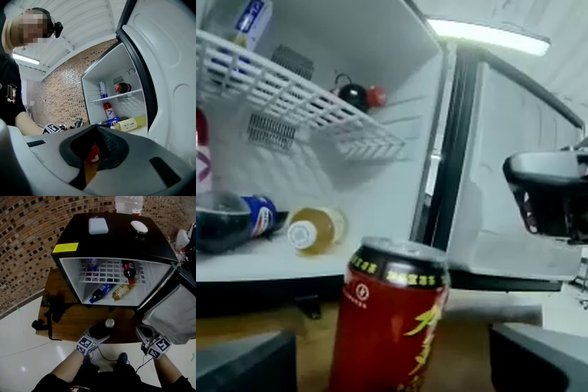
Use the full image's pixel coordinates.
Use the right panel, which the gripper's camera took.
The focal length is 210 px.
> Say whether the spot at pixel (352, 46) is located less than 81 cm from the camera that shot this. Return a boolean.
True
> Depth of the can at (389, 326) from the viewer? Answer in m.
0.107 m.
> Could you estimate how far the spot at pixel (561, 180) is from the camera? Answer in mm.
197 mm.
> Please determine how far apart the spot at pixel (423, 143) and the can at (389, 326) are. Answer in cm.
33.0 cm.
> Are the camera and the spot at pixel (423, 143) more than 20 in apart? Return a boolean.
False
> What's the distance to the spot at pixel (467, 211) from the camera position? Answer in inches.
14.1 in.
